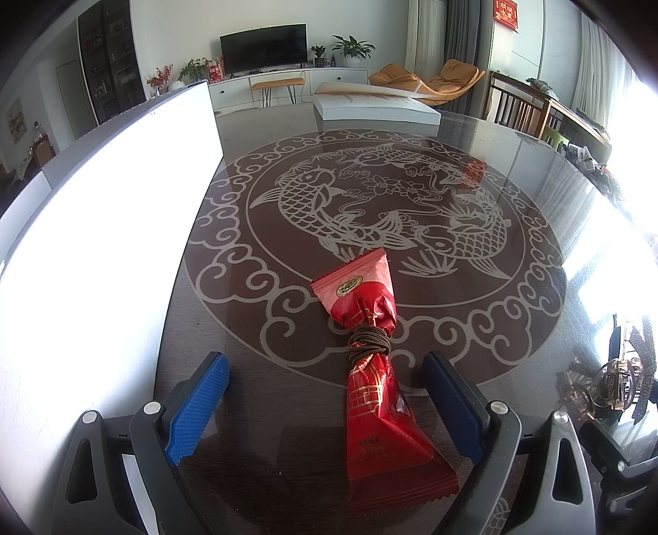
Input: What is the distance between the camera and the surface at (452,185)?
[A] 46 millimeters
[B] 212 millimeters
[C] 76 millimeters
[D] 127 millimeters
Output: B
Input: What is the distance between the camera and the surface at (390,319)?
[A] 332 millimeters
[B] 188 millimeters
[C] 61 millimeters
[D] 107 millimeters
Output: D
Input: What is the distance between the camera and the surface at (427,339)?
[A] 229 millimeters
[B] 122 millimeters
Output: B
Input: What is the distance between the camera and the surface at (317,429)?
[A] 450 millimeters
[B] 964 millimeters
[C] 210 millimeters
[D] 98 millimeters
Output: D
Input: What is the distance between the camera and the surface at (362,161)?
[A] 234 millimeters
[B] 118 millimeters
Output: A
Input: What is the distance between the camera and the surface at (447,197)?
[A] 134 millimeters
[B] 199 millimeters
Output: B
